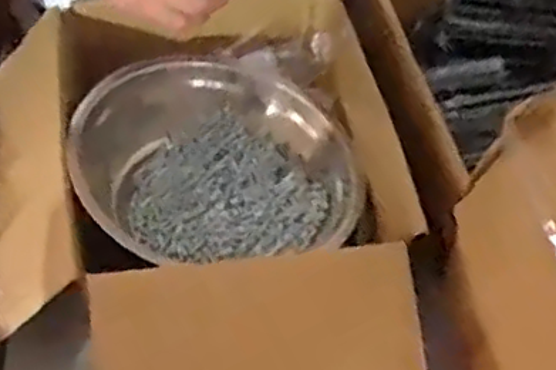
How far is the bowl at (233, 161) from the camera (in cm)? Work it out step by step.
Edge pixels: (66, 163), (357, 163)
Real size ≈ 26.2 cm
Size in the image = 357 - 66 = 291 px
Focal length ≈ 830 px
Distance = focal length · real size / size in the image = 830 · 26.2 / 291 = 74.7 cm
